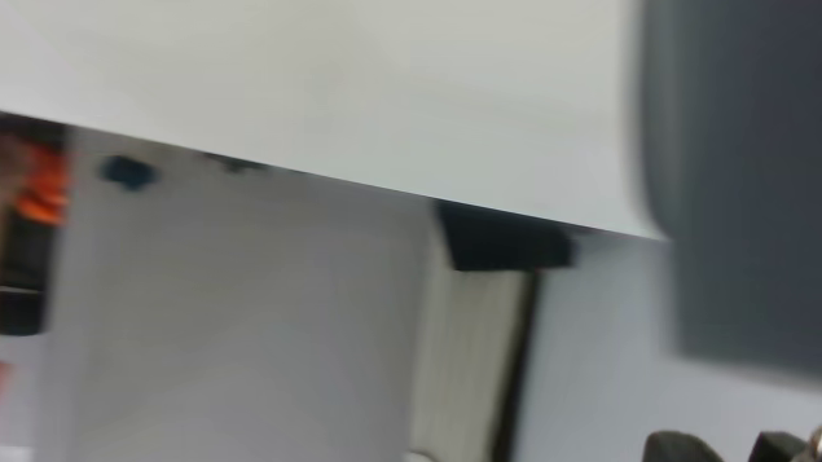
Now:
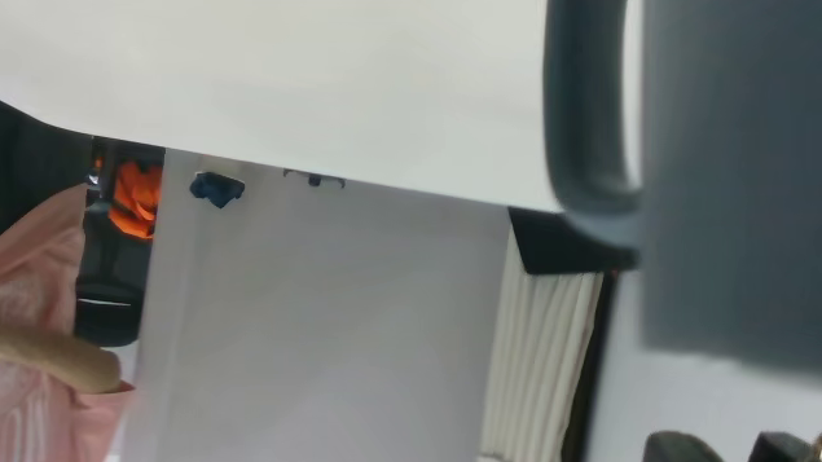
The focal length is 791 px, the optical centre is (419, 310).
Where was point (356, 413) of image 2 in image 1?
[279, 410]
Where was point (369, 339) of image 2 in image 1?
[293, 334]
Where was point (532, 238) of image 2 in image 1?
[462, 233]
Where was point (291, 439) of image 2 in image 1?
[210, 438]
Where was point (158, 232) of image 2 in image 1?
[66, 216]
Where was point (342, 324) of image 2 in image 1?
[264, 318]
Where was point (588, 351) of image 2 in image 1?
[516, 348]
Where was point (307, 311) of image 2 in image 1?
[227, 304]
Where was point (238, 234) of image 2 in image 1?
[153, 223]
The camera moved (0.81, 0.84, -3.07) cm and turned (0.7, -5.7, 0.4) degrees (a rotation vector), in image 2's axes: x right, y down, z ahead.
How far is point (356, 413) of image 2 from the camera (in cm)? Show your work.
Match in image 1: (279, 410)
Lens distortion: small
Corrected for the turn = (279, 410) rotated by (-0.7, 5.7, -0.4) degrees = (360, 419)
Parallax in y = 419 − 413 = 6 px, too small to triangulate
Depth ≈ 148.2 cm
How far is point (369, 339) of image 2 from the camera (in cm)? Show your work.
Match in image 1: (293, 334)
Lens distortion: small
Corrected for the turn = (293, 334) rotated by (-0.7, 5.7, -0.4) degrees = (373, 344)
Parallax in y = 344 − 339 = 5 px, too small to triangulate
Depth ≈ 148.0 cm
